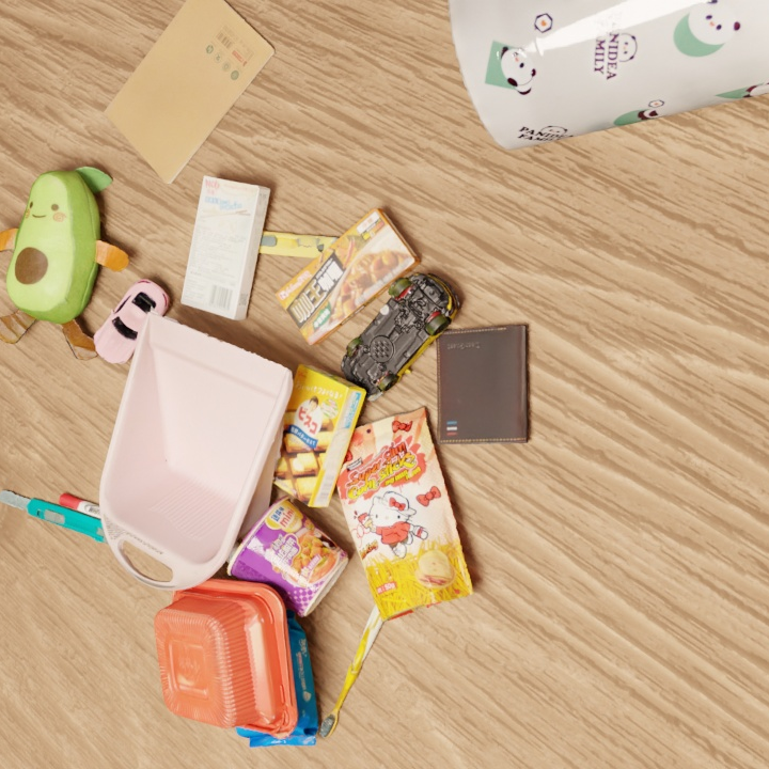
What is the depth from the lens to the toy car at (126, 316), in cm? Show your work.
Edges: (159, 285), (103, 359)
Physical size across the line of sight ≈ 11.6 cm
Apparent size = √((159 - 103)² + (359 - 285)²) = 93 px
Focal length ≈ 980 px
Depth = focal length · physical size / apparent size = 980 · 11.6 / 93 = 122.2 cm
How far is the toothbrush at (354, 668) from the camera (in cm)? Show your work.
Edges: (379, 612), (321, 736)
Physical size across the line of sight ≈ 15.1 cm
Apparent size = √((379 - 321)² + (736 - 612)²) = 137 px
Depth = focal length · physical size / apparent size = 980 · 15.1 / 137 = 108.0 cm
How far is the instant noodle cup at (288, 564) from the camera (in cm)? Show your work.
Edges: (250, 531), (329, 590)
Physical size across the line of sight ≈ 10.9 cm
Apparent size = √((329 - 250)² + (590 - 531)²) = 99 px
Depth = focal length · physical size / apparent size = 980 · 10.9 / 99 = 107.9 cm
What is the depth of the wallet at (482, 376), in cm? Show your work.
Edges: (482, 327), (482, 443)
Physical size across the line of sight ≈ 12.1 cm
Apparent size = 443 - 327 = 116 px
Depth = focal length · physical size / apparent size = 980 · 12.1 / 116 = 102.2 cm
